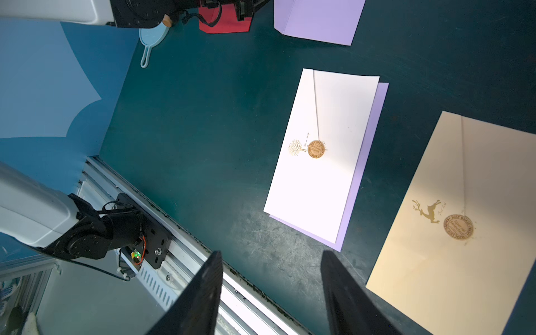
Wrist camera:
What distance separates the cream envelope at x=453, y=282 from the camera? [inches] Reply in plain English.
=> The cream envelope at x=453, y=282 has a depth from the camera of 8.0 inches.
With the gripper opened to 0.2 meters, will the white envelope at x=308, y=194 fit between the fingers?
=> Yes
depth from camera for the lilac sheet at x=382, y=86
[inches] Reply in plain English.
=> The lilac sheet at x=382, y=86 is at a depth of 10.3 inches.
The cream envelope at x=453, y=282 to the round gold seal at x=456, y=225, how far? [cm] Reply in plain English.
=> The distance separating the cream envelope at x=453, y=282 and the round gold seal at x=456, y=225 is roughly 5.7 centimeters.
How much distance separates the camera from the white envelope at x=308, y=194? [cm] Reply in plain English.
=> In this image, the depth of the white envelope at x=308, y=194 is roughly 28.0 centimeters.
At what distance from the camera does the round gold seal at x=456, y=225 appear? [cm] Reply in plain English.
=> The depth of the round gold seal at x=456, y=225 is 21.0 centimeters.
